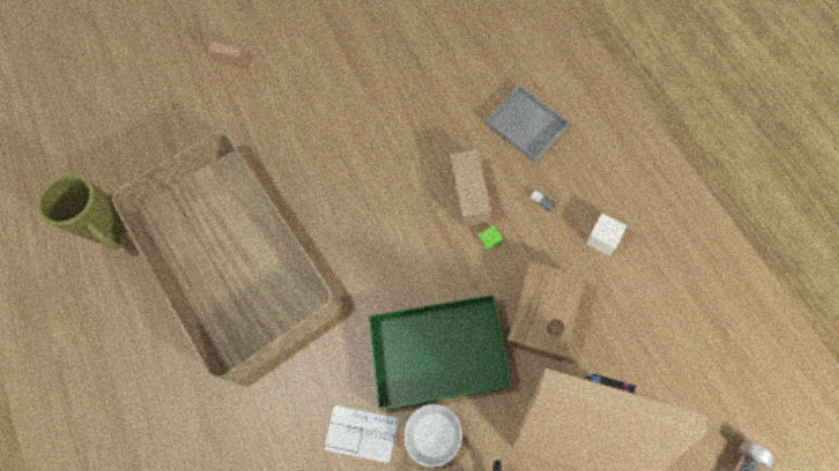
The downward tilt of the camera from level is 71°.
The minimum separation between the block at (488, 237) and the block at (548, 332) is 2.2 inches.
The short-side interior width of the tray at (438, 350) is 4.6 inches.
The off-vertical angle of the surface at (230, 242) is 90°.
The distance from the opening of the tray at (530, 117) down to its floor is 0.6 inches.
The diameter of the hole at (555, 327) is 0.9 inches.
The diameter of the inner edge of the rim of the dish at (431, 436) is 2.7 inches.
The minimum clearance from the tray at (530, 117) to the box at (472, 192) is 2.3 inches.
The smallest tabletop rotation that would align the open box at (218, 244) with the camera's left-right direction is 55°.
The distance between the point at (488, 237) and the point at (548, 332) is 6.3 inches.
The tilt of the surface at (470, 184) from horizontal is 0°.
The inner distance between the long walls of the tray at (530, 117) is 3.2 inches.
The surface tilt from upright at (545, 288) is 90°.
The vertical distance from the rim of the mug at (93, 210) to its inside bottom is 3.7 inches.
